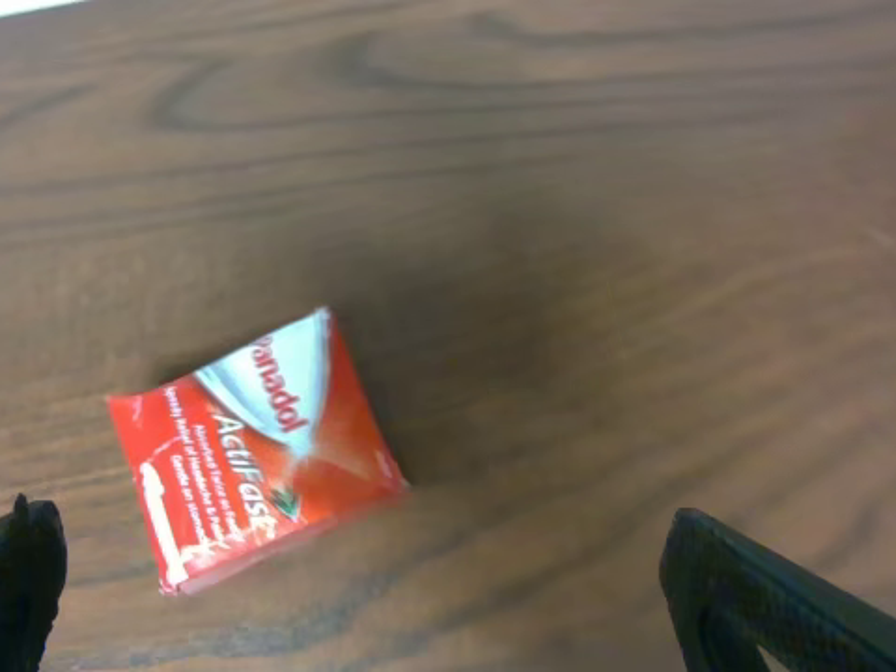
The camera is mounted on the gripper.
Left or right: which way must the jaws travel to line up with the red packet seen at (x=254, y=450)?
Left
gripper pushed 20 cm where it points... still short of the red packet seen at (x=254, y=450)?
No
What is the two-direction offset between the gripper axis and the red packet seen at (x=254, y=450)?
3.6 cm left and 4.6 cm down
